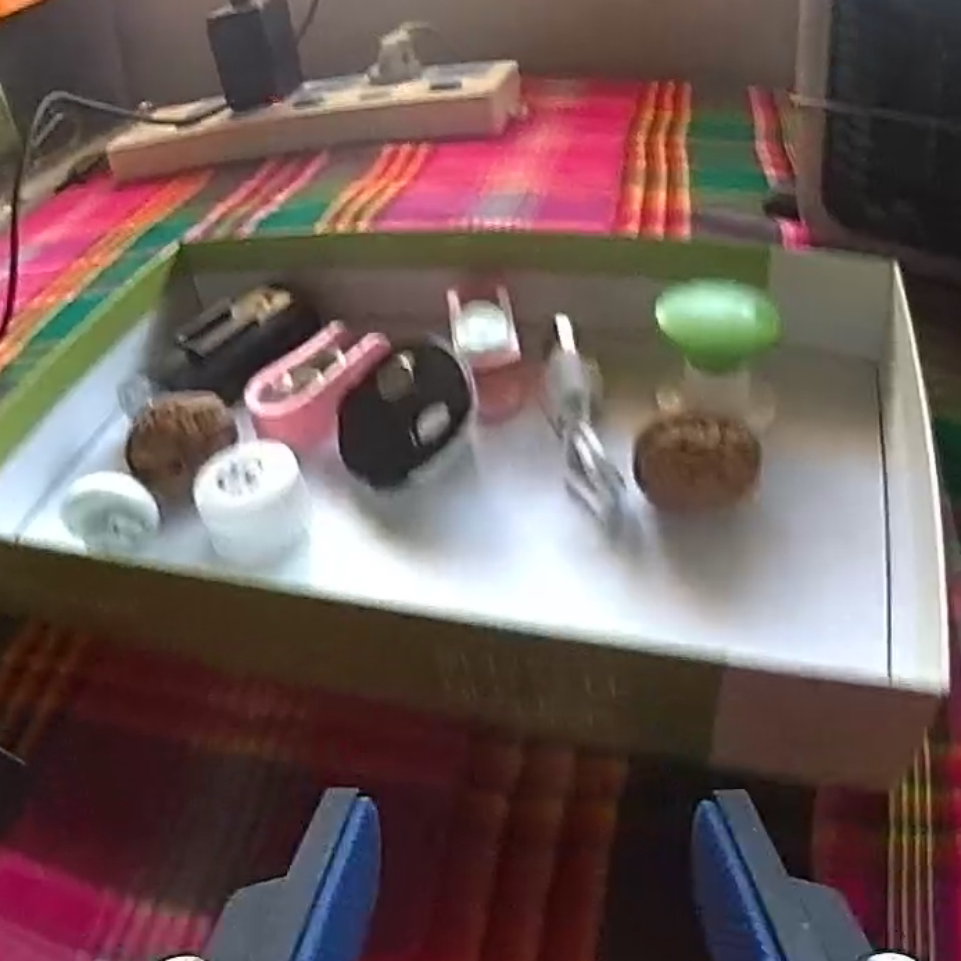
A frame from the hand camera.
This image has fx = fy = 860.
- If a sonar at the camera pinged, whose echo would come back first, the brown nut at [691, 459] or the black charger?
- the brown nut
- Which direction, left or right as seen by the camera, moves the brown nut at [691, 459] horizontally farther from the black charger?
- right
- If the image is cropped to the columns between its left edge and the brown nut at [691, 459]'s center, is the black charger's center inside the crop?
- yes
- If the picture stays fixed, which way must the frame move to put the shallow green-and-white box at [777, 634] in the centre, left or right?
- right
